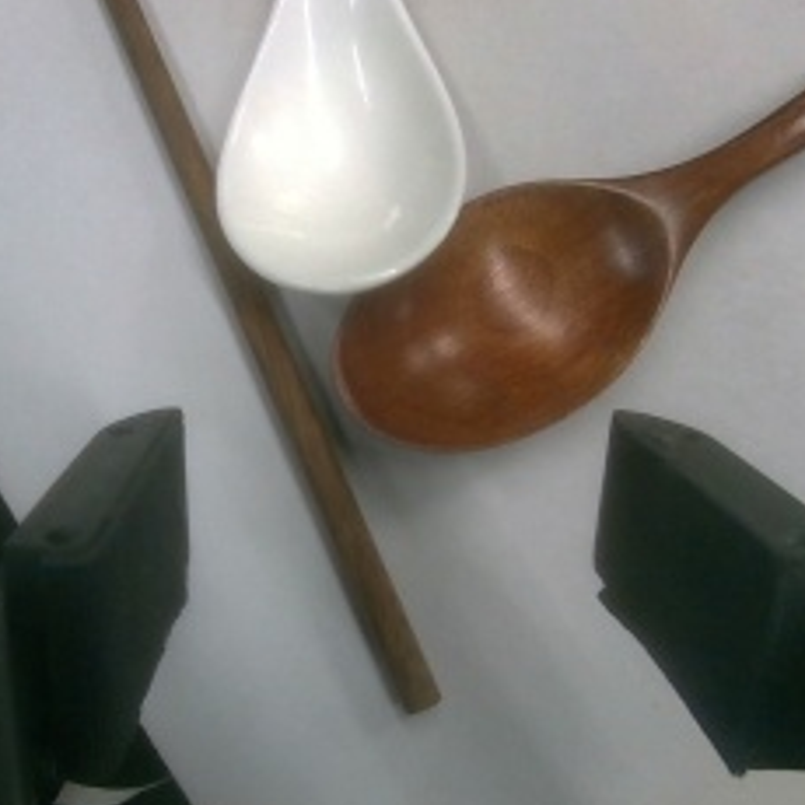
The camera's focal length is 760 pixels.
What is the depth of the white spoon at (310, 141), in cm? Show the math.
Real size ≈ 4.1 cm
Edge pixels: (225, 141), (460, 141)
Apparent size = 460 - 225 = 235 px
Distance = focal length × real size / apparent size = 760 × 4.1 / 235 = 13.3 cm
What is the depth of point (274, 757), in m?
0.14
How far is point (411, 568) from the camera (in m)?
0.14
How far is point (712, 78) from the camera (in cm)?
15.1
